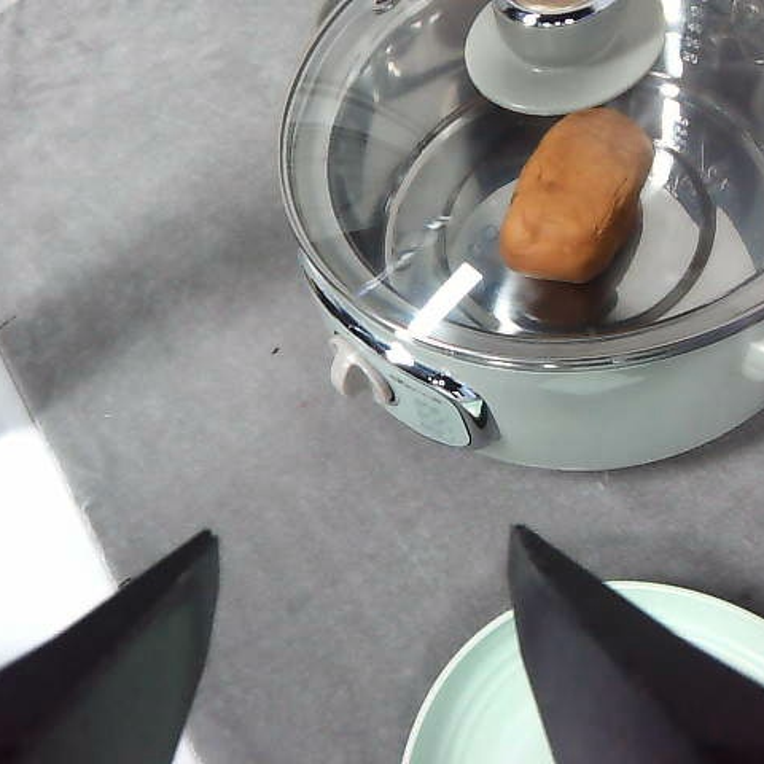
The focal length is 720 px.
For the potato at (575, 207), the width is 56 mm.
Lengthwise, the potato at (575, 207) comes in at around 83 mm.
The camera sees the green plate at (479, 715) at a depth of 325 mm.
